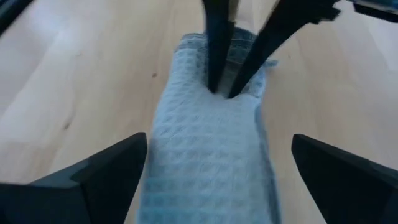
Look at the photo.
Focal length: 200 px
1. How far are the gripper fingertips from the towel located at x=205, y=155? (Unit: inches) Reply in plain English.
My estimate: 0.4 inches.
